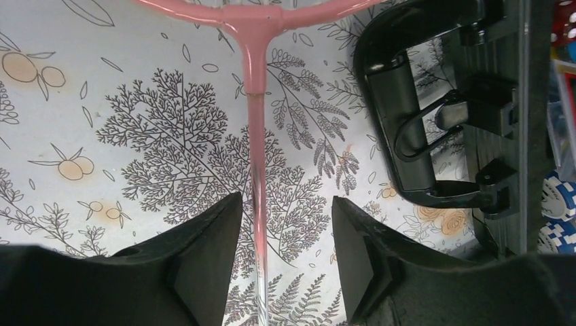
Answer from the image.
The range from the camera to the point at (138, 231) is 0.16 meters.
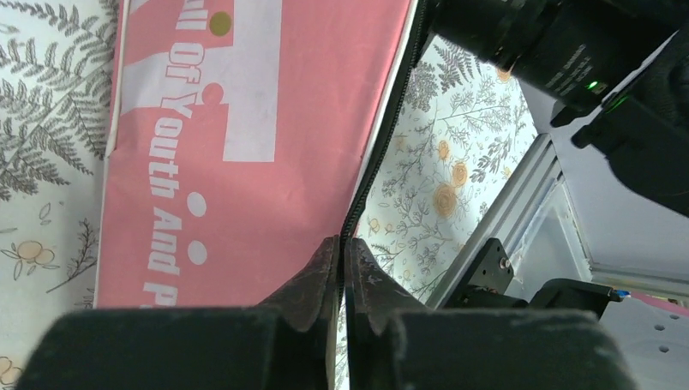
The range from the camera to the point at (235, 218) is 0.16 meters.
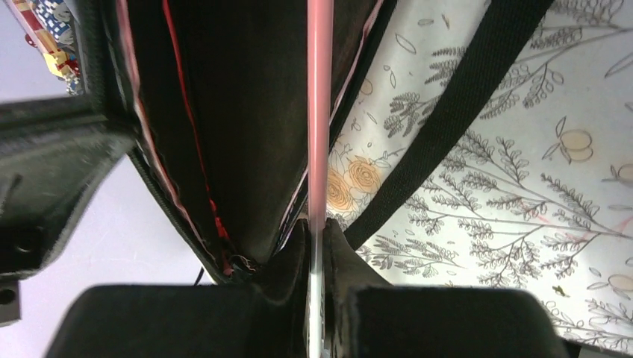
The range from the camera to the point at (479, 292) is 0.03 meters.
